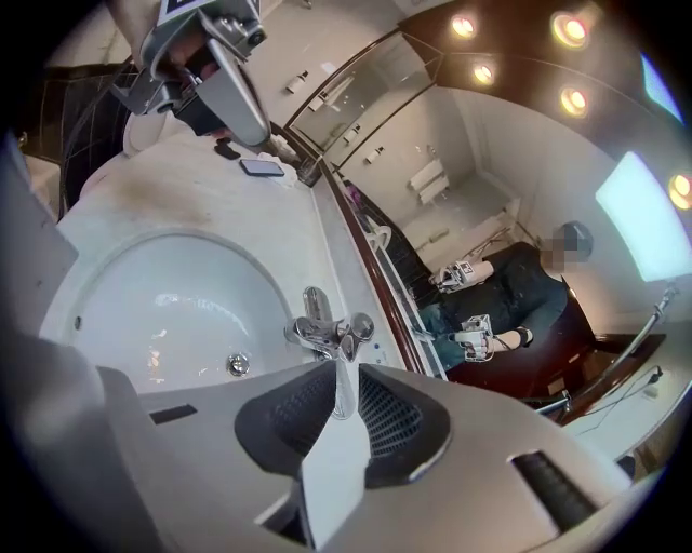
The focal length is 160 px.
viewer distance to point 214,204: 11.0 inches
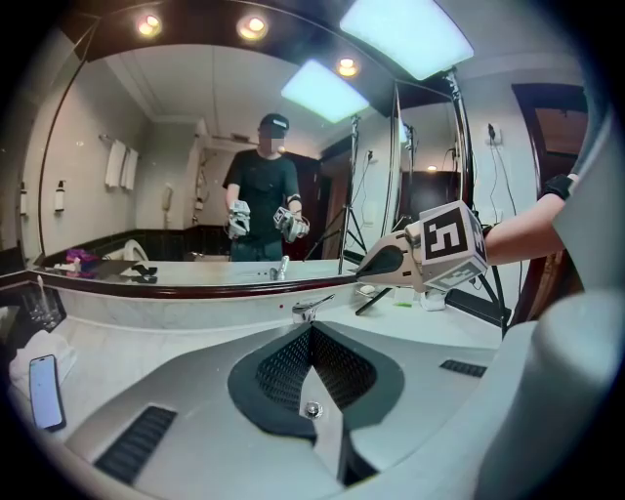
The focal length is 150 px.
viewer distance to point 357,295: 21.3 inches
